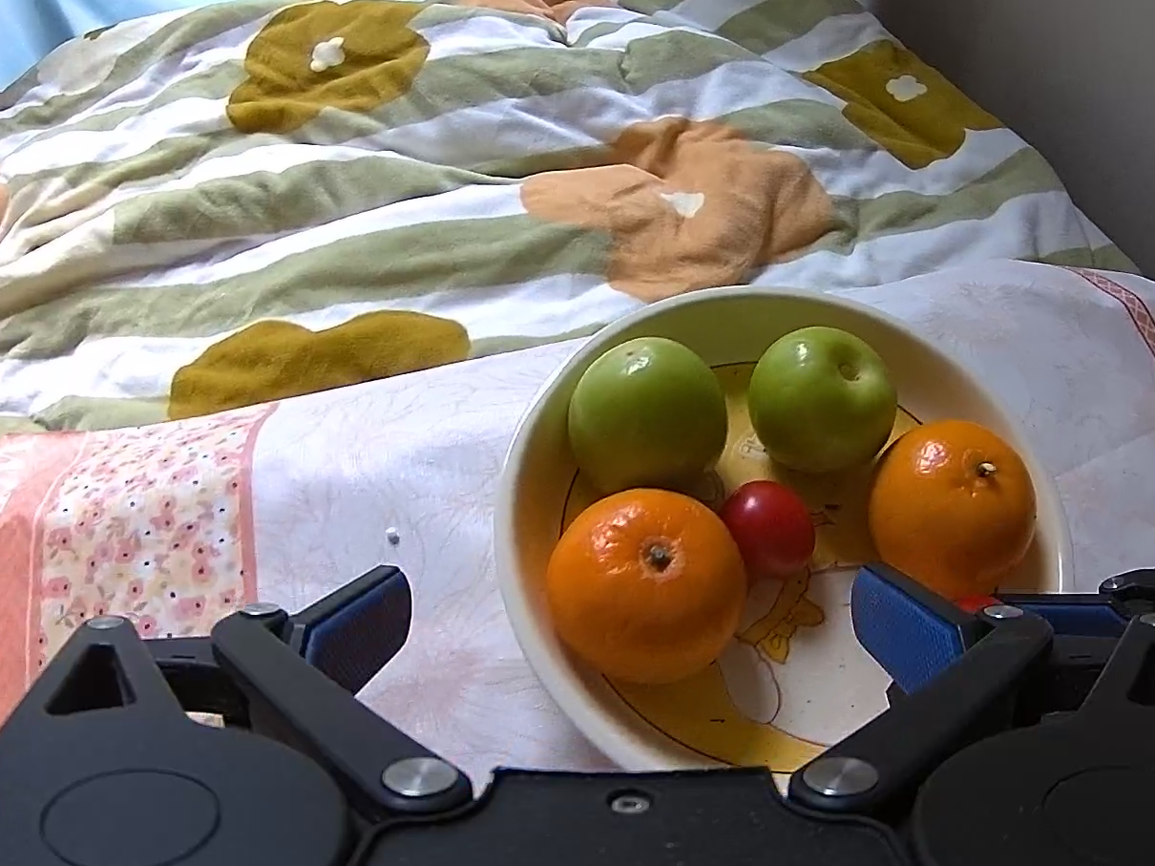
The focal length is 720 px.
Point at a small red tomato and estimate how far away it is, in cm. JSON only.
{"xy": [768, 527], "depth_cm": 22.3}
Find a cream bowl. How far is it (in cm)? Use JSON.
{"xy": [537, 408], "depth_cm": 23.8}
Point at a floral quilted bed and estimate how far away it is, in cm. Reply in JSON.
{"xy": [451, 150], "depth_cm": 66.5}
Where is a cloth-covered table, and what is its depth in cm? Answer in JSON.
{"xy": [1120, 398], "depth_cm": 30.6}
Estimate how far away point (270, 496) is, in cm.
25.3
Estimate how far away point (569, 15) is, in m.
0.863
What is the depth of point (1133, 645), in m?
0.077
